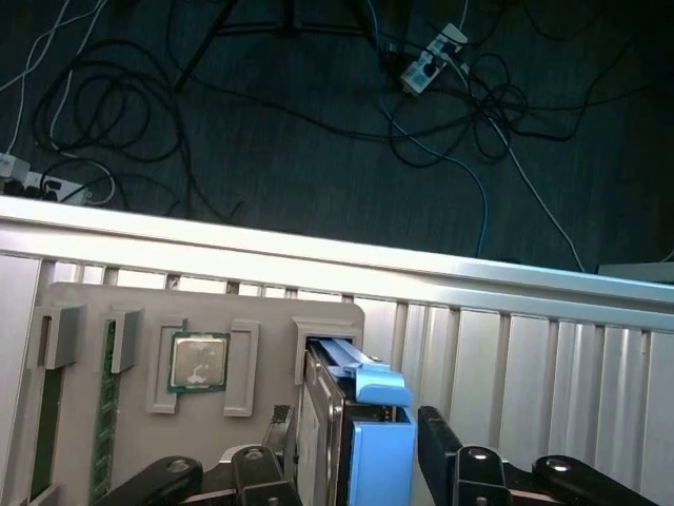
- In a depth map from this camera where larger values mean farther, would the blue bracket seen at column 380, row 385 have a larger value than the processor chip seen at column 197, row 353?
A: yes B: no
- B
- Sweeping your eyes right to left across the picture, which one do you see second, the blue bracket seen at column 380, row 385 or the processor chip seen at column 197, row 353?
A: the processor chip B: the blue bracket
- A
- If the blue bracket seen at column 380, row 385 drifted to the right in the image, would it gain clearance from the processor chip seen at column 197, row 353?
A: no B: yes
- B
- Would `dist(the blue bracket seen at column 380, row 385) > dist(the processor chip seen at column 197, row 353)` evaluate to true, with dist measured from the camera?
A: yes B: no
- B
